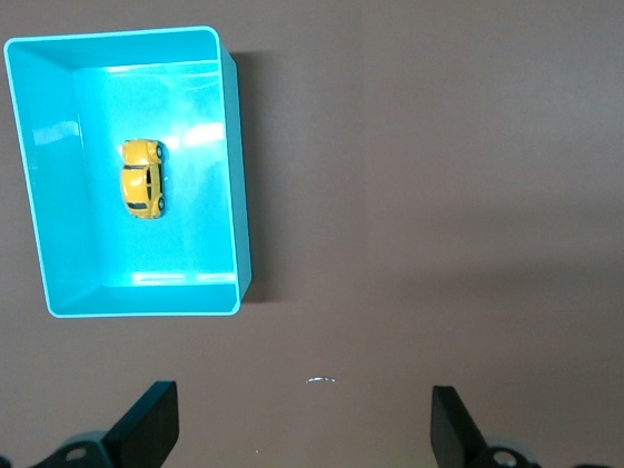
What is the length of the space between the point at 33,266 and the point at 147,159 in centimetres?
24.7

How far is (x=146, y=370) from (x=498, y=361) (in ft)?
1.694

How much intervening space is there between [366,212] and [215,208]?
20.7 centimetres

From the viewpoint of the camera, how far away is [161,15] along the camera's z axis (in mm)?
563

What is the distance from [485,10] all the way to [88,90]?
52.1 centimetres

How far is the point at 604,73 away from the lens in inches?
20.48

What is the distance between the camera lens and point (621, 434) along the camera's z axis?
0.592 metres

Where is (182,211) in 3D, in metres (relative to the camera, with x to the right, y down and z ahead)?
(-0.178, -0.030, 0.605)

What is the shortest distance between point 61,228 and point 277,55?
0.352 metres

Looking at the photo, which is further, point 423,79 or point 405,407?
point 405,407

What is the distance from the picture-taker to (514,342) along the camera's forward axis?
586mm

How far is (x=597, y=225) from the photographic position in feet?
1.802

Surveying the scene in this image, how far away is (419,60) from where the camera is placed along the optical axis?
54.0cm

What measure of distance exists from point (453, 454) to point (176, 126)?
557mm

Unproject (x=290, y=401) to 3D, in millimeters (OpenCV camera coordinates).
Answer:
(-31, 250, 634)

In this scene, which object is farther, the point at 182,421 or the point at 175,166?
the point at 182,421

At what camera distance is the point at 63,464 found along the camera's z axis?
0.102 metres

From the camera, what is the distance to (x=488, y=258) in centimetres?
57.1

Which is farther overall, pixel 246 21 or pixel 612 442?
pixel 612 442

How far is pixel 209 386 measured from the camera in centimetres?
64.2

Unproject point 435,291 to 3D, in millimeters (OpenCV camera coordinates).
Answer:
(171, 80, 586)
